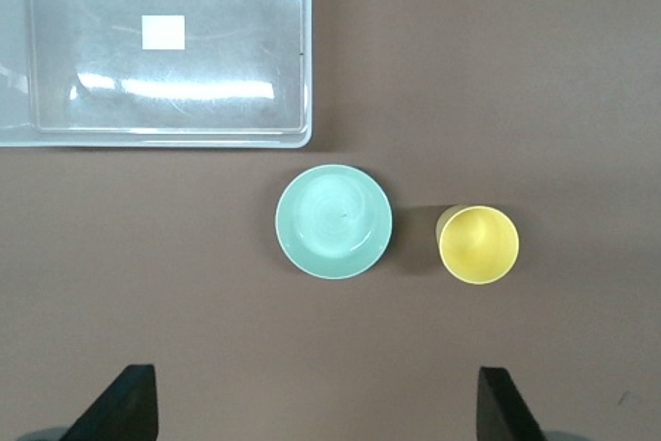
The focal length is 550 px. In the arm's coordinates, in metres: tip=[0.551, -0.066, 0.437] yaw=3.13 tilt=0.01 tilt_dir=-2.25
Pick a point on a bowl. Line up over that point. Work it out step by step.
Bowl: pixel (333, 221)
Going straight down, the gripper lands at: (339, 219)
Gap right in the image ≈ -0.007 m
Gap up in the image ≈ -0.003 m
Image right, in the arm's axes = (cos(yaw), sin(yaw)) = (cos(3.13), sin(3.13)) = (-1.000, 0.012)
Image up, in the arm's axes = (-sin(yaw), cos(yaw)) = (-0.012, -1.000)
Move = gap right * image right + gap up * image up = -0.007 * (-1.000, 0.012) + (-0.003) * (-0.012, -1.000) = (0.007, 0.003) m
Goal = tip + move = (0.551, -0.066) + (0.007, 0.003) = (0.558, -0.063) m
Length of the move = sqrt(0.007^2 + 0.003^2) = 0.008 m
Lined up already (within 0.02 m)? 0.008 < 0.02, so yes
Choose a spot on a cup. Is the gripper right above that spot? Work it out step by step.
Cup: pixel (478, 245)
Going straight down, the gripper lands at: (339, 219)
Gap right in the image ≈ 0.143 m
Gap up in the image ≈ -0.025 m
Image right, in the arm's axes = (cos(yaw), sin(yaw)) = (cos(3.13), sin(3.13)) = (-1.000, 0.012)
Image up, in the arm's axes = (-sin(yaw), cos(yaw)) = (-0.012, -1.000)
Move = gap right * image right + gap up * image up = 0.143 * (-1.000, 0.012) + (-0.025) * (-0.012, -1.000) = (-0.143, 0.027) m
Goal = tip + move = (0.551, -0.066) + (-0.143, 0.027) = (0.408, -0.039) m
Length of the move = sqrt((-0.143)^2 + 0.027^2) = 0.146 m
Lined up (within 0.02 m)? 0.146 >= 0.02, so no
